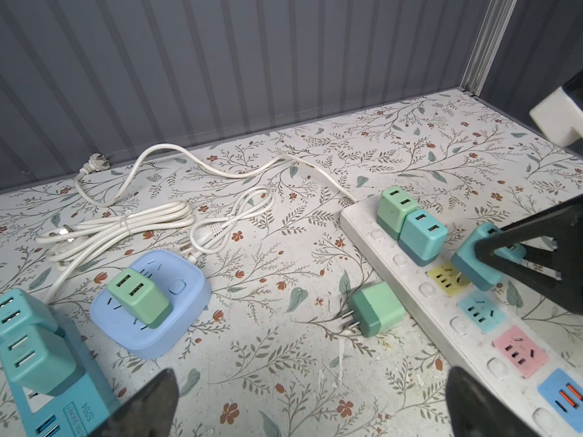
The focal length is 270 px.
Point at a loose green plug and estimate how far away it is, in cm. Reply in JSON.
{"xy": [378, 309], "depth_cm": 27.8}
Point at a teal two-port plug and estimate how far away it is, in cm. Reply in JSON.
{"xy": [475, 265], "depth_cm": 24.9}
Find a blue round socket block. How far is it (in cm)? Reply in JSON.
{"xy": [175, 321], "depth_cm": 27.3}
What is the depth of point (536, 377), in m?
0.233
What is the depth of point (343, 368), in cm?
26.8
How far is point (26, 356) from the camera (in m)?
0.206
